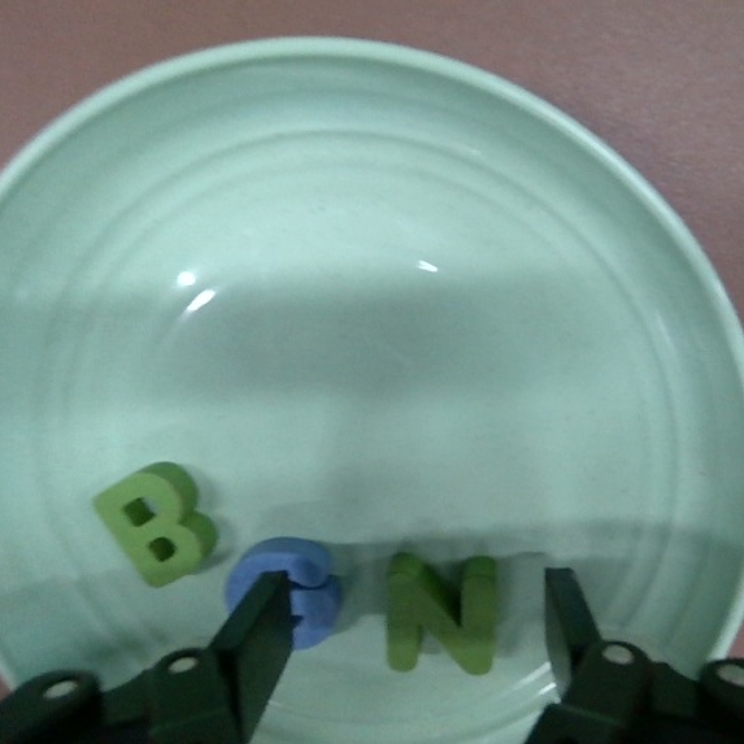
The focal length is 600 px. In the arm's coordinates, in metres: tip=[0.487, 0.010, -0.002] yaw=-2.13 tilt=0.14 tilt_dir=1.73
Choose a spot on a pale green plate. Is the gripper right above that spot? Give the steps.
Pale green plate: pixel (422, 203)
Spot straight below the gripper: (416, 592)
Error right in the image ≈ 0.005 m
Error up in the image ≈ 0.102 m
Image right, in the arm's axes = (cos(yaw), sin(yaw)) = (cos(-2.13), sin(-2.13)) = (-0.531, -0.848)
Image up, in the arm's axes = (-sin(yaw), cos(yaw)) = (0.848, -0.531)
Move = error right × image right + error up × image up = 0.005 × (-0.531, -0.848) + 0.102 × (0.848, -0.531) = (0.084, -0.058) m
Target = tip + move = (0.487, 0.010) + (0.084, -0.058) = (0.571, -0.048) m
Length of the move = √(0.084² + (-0.058)²) = 0.102 m
Lined up (within 0.02 m)? 0.102 ≥ 0.02, so no
